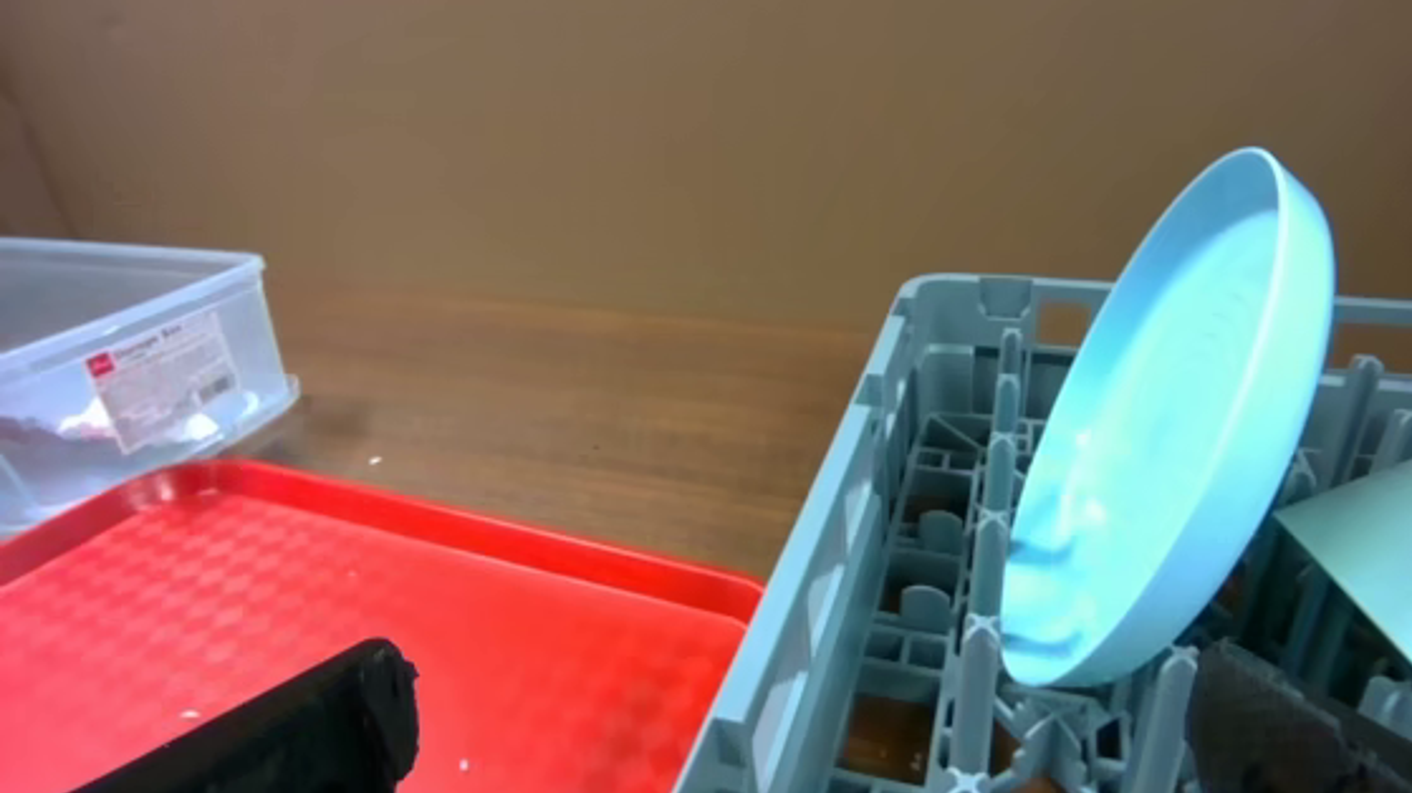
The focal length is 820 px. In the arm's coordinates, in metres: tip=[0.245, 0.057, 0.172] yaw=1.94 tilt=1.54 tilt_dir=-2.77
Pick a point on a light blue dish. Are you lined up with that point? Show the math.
Light blue dish: pixel (1193, 380)
Spot straight below the gripper: below the picture
Offset right in the picture ≈ 0.137 m
Offset up in the picture ≈ 0.194 m
Picture right, in the arm's axes = (cos(yaw), sin(yaw)) = (cos(1.94), sin(1.94)) = (-0.361, 0.933)
Picture up, in the arm's axes = (-sin(yaw), cos(yaw)) = (-0.933, -0.361)
Move = offset right × picture right + offset up × picture up = 0.137 × (-0.361, 0.933) + 0.194 × (-0.933, -0.361) = (-0.230, 0.058) m
Goal = tip + move = (0.245, 0.057) + (-0.230, 0.058) = (0.015, 0.115) m
Distance to move = √((-0.230)² + 0.058²) = 0.237 m
Lined up (within 0.02 m)? 0.237 ≥ 0.02, so no
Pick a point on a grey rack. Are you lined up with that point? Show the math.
Grey rack: pixel (1019, 761)
Spot straight below the gripper: below the picture
Offset right in the picture ≈ 0.067 m
Offset up in the picture ≈ 0.118 m
Picture right, in the arm's axes = (cos(yaw), sin(yaw)) = (cos(1.94), sin(1.94)) = (-0.361, 0.933)
Picture up, in the arm's axes = (-sin(yaw), cos(yaw)) = (-0.933, -0.361)
Move = offset right × picture right + offset up × picture up = 0.067 × (-0.361, 0.933) + 0.118 × (-0.933, -0.361) = (-0.134, 0.020) m
Goal = tip + move = (0.245, 0.057) + (-0.134, 0.020) = (0.111, 0.077) m
Distance to move = √((-0.134)² + 0.020²) = 0.135 m
Lined up (within 0.02 m)? 0.135 ≥ 0.02, so no
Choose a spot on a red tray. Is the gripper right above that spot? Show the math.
Red tray: pixel (198, 584)
Spot straight below the gripper: below the picture
Offset right in the picture ≈ -0.301 m
Offset up in the picture ≈ 0.239 m
Picture right, in the arm's axes = (cos(yaw), sin(yaw)) = (cos(1.94), sin(1.94)) = (-0.361, 0.933)
Picture up, in the arm's axes = (-sin(yaw), cos(yaw)) = (-0.933, -0.361)
Move = offset right × picture right + offset up × picture up = -0.301 × (-0.361, 0.933) + 0.239 × (-0.933, -0.361) = (-0.114, -0.367) m
Goal = tip + move = (0.245, 0.057) + (-0.114, -0.367) = (0.131, -0.310) m
Distance to move = √((-0.114)² + (-0.367)²) = 0.384 m
Lined up (within 0.02 m)? 0.384 ≥ 0.02, so no
